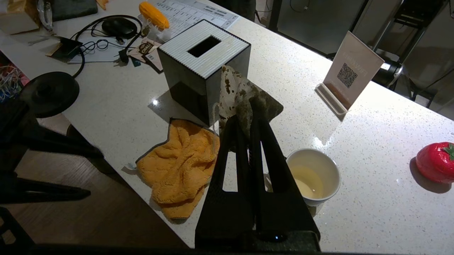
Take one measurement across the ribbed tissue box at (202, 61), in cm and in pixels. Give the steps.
True size ≈ 20.0 cm
Edge pixels: (175, 100), (224, 30)
Size in pixels = sqrt((224 - 175)^2 + (100 - 30)^2) = 85 px
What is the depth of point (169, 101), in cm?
57.9
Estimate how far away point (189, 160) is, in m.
0.448
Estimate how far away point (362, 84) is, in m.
0.483
